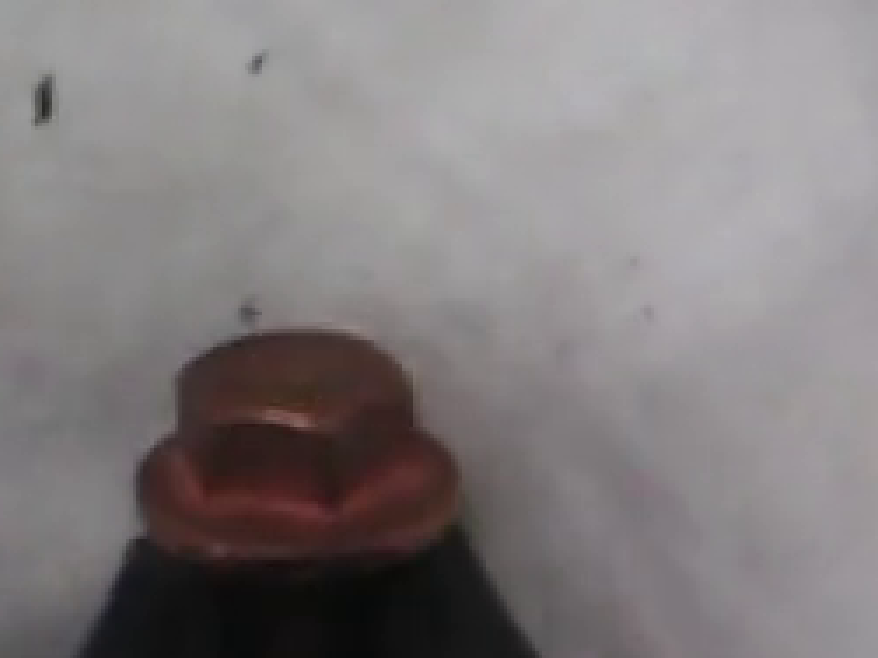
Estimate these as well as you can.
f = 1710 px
Edge to edge, the bolt spans 2 cm.
The bolt sits 10 cm from the camera.
